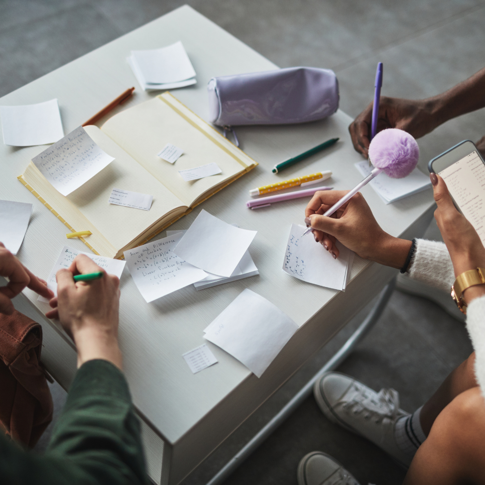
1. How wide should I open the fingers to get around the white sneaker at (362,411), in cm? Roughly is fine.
Approximately 9 cm.
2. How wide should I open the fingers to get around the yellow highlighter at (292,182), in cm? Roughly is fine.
Approximately 1 cm.
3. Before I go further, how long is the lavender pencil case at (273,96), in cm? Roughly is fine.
Approximately 20 cm.
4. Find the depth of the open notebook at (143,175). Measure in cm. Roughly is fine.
Approximately 89 cm.
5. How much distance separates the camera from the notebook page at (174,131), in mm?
Approximately 956 mm.
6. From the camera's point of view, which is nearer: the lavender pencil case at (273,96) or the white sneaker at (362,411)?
The lavender pencil case.
